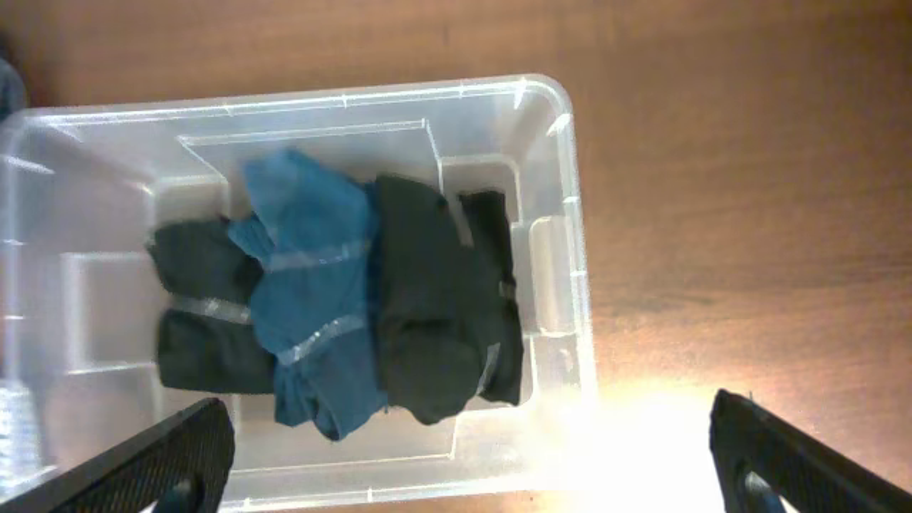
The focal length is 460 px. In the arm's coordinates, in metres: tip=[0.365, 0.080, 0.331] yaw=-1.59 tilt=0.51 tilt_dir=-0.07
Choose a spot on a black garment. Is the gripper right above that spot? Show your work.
Black garment: at (448, 325)
Going straight down, the gripper lands at: (445, 329)
Offset right in the image ≈ 0.002 m
Offset up in the image ≈ 0.003 m
Image right, in the arm's axes = (cos(yaw), sin(yaw)) = (cos(-1.59), sin(-1.59)) = (-0.019, -1.000)
Image up, in the arm's axes = (-sin(yaw), cos(yaw)) = (1.000, -0.019)
Move = offset right × image right + offset up × image up = 0.002 × (-0.019, -1.000) + 0.003 × (1.000, -0.019) = (0.003, -0.002) m
New position = tip + move = (0.365, 0.080) + (0.003, -0.002) = (0.368, 0.078) m
Length of the move = √(0.003² + (-0.002)²) = 0.004 m
Lined up (within 0.02 m)? 0.004 < 0.02, so yes
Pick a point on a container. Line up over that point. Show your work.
Container: at (116, 168)
Going straight down, the gripper lands at: (445, 329)
Offset right in the image ≈ -0.281 m
Offset up in the image ≈ 0.131 m
Image right, in the arm's axes = (cos(yaw), sin(yaw)) = (cos(-1.59), sin(-1.59)) = (-0.019, -1.000)
Image up, in the arm's axes = (-sin(yaw), cos(yaw)) = (1.000, -0.019)
Move = offset right × image right + offset up × image up = -0.281 × (-0.019, -1.000) + 0.131 × (1.000, -0.019) = (0.136, 0.279) m
New position = tip + move = (0.365, 0.080) + (0.136, 0.279) = (0.501, 0.359) m
Length of the move = √(0.136² + 0.279²) = 0.310 m
Lined up before moving (within 0.02 m)? 0.310 ≥ 0.02, so no
